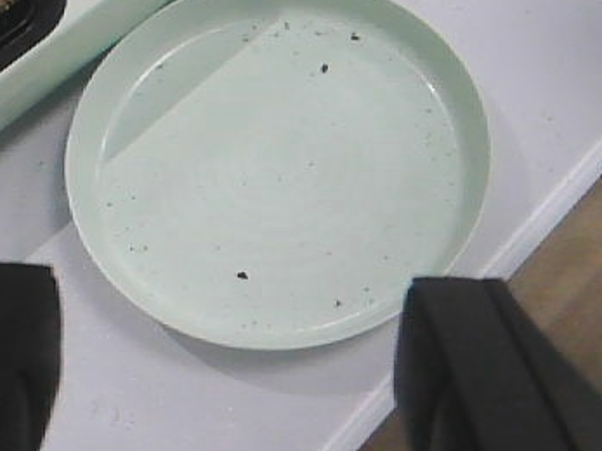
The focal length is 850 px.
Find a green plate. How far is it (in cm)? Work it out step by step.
Pixel: (278, 155)
Opposite edges: (66, 162), (488, 162)
Size in pixels = 488 − 66 = 422 px
Actual size ≈ 18.2 cm
Distance from the camera = focal length × actual size ÷ size in pixels = 850 × 18.2 ÷ 422 = 36.7 cm
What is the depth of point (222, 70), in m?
0.410
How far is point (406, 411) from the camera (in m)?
0.107
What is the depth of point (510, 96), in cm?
39.2
